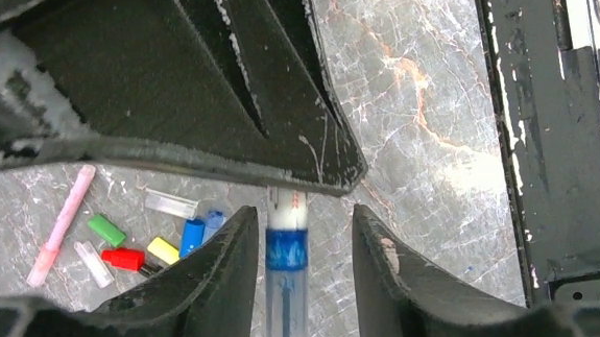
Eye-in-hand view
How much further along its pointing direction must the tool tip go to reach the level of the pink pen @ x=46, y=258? I'd say 94 mm.
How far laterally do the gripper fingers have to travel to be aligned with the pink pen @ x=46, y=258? 218 mm to the left.
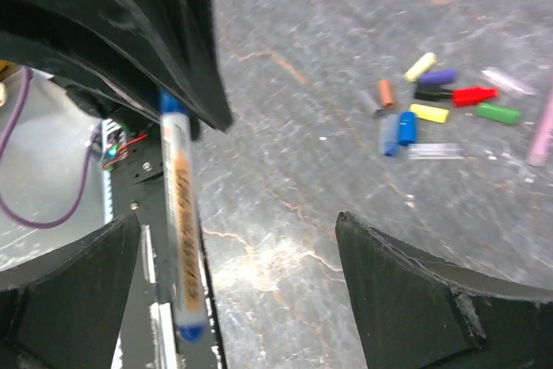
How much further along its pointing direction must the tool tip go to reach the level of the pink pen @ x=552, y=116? I'd say 138 mm.
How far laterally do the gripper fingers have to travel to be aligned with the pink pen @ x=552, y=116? 260 mm to the right.
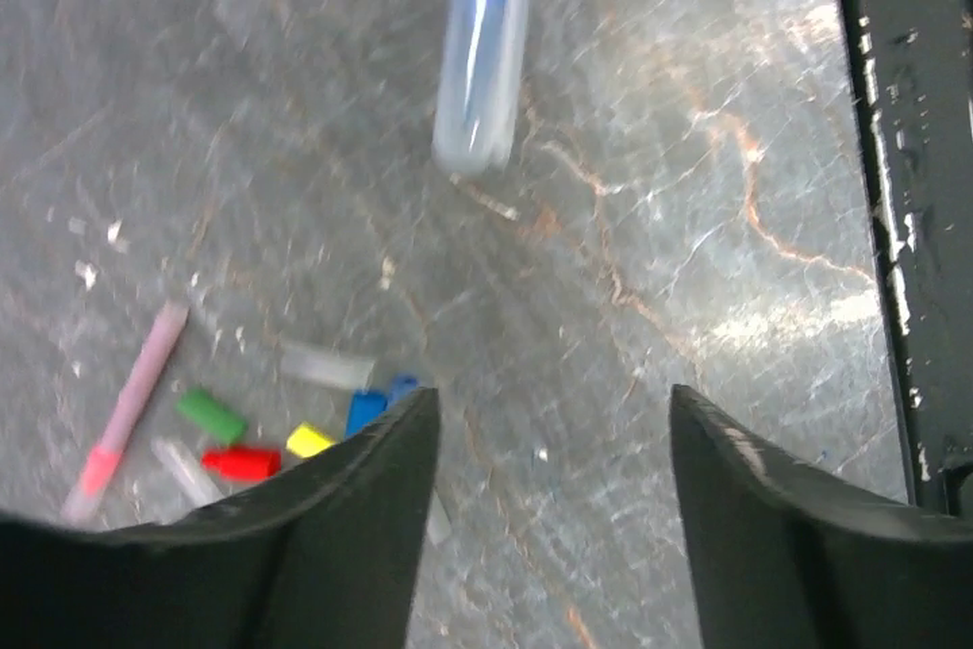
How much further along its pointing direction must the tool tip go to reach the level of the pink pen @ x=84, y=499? I'd say 35 mm.
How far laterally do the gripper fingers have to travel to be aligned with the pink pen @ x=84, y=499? 230 mm to the left.
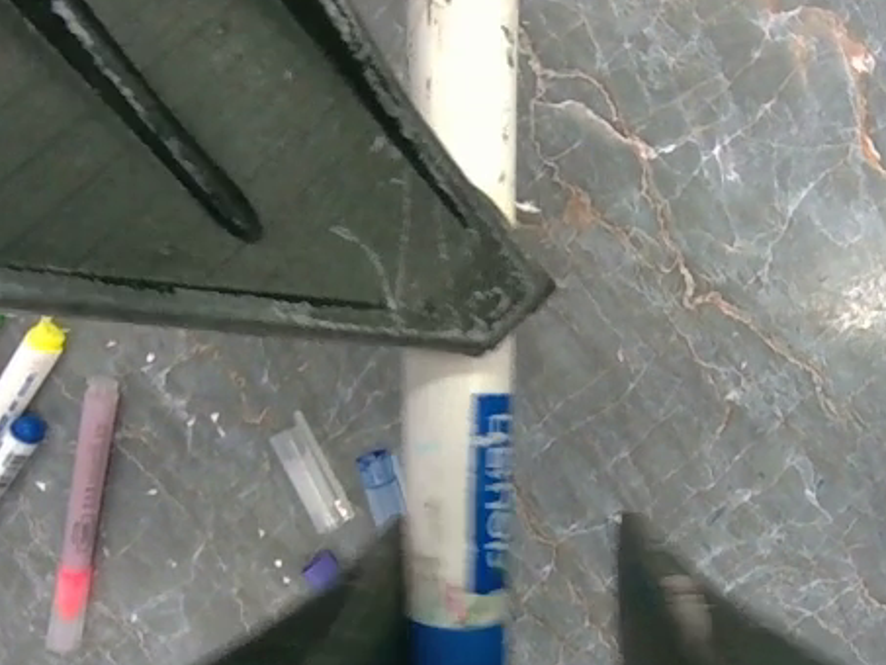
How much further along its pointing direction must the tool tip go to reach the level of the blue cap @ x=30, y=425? I'd say 122 mm.
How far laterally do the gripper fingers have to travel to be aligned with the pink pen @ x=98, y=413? 155 mm to the left.
